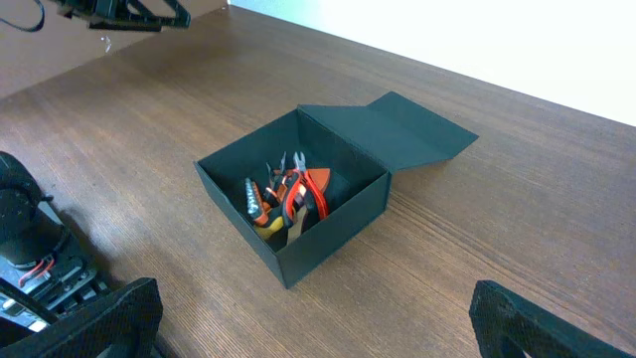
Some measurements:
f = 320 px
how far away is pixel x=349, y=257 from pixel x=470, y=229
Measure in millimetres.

about 173 millimetres

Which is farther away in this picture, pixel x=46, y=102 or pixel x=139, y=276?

pixel x=46, y=102

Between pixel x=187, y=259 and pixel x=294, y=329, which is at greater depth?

pixel x=187, y=259

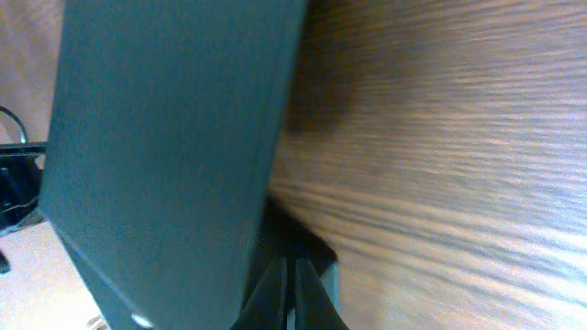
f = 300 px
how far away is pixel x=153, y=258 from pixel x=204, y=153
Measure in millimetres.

about 59 millimetres

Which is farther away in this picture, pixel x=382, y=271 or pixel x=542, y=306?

pixel x=382, y=271

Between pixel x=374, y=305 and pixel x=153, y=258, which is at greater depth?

pixel x=374, y=305

